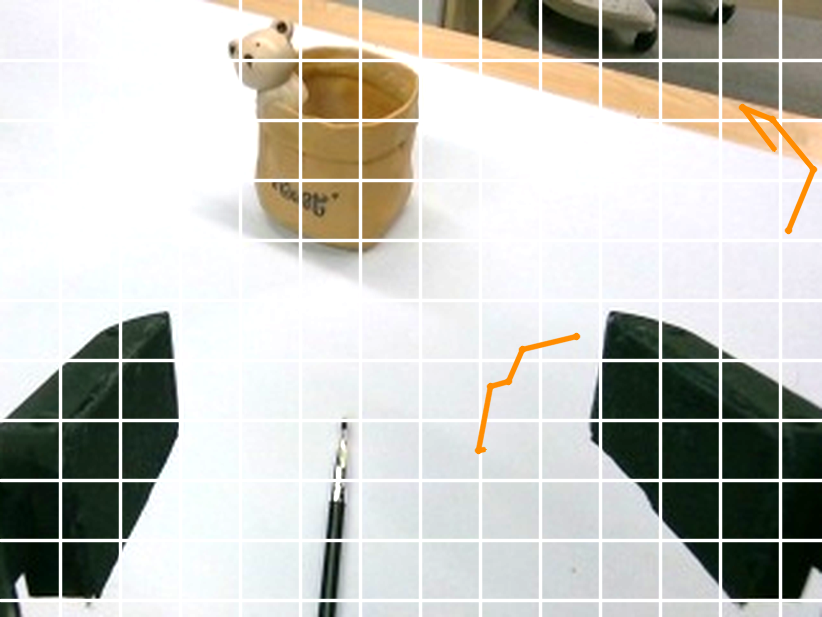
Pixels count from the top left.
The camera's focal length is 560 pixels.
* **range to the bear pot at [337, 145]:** 246 mm
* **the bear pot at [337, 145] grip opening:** 72 mm
